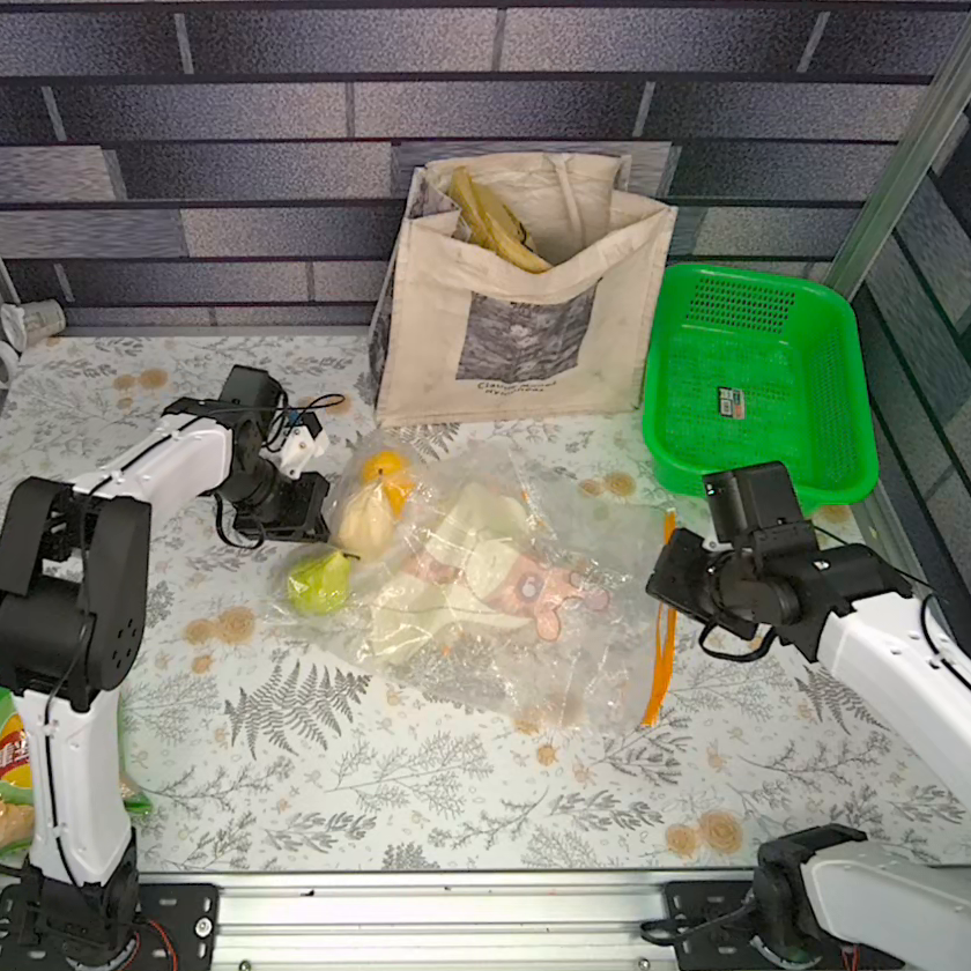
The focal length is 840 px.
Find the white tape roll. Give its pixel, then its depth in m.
(22, 324), 1.172 m
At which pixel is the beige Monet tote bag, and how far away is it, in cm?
(459, 331), 99.5 cm
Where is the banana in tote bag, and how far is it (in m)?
(491, 222), 0.965 m
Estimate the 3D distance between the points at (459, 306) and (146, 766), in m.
0.596
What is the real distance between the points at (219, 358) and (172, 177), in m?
0.259
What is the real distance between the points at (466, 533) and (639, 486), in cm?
27.6
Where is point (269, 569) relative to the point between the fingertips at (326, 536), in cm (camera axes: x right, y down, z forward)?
-6.8, 4.2, 2.1
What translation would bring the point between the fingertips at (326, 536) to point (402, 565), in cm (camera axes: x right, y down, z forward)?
8.8, 3.0, -1.9
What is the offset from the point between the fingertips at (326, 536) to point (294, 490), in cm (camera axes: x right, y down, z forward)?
-3.0, -6.2, -8.2
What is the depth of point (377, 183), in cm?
109.4
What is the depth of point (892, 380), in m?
1.090
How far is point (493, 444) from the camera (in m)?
1.113
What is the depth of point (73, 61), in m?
0.955
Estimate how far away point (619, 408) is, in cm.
113.3
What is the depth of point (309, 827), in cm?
81.1
